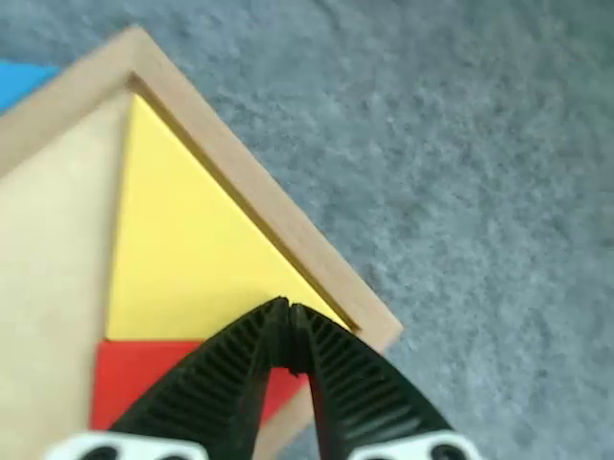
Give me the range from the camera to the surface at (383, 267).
0.141 metres.

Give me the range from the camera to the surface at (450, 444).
0.074 metres.

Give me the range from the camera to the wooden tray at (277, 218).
0.126 metres.

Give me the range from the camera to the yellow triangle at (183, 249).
0.120 metres.

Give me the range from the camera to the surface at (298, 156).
0.136 metres.

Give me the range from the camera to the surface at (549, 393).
0.153 metres.

